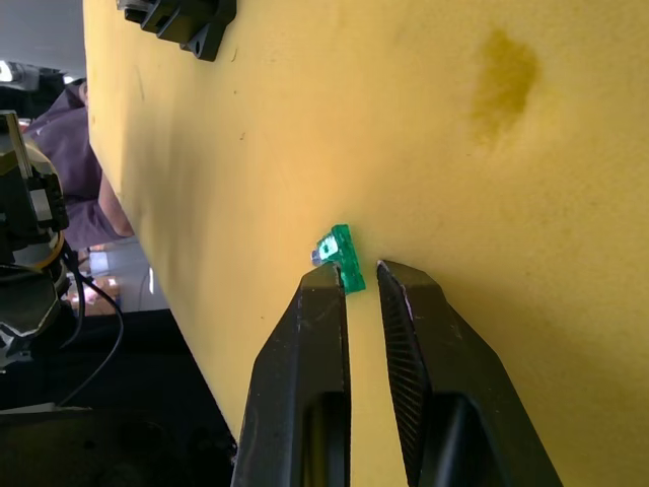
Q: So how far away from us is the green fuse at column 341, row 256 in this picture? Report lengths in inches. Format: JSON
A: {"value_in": 4.3}
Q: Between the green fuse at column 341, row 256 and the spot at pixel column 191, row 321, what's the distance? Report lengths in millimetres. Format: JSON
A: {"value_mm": 158}
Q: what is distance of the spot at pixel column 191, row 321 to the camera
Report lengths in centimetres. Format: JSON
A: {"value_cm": 23.7}
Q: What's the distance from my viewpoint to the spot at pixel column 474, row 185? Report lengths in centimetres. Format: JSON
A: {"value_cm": 7.8}
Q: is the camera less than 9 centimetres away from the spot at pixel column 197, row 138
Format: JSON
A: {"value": false}
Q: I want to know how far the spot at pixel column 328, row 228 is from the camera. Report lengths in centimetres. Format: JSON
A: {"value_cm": 11.8}
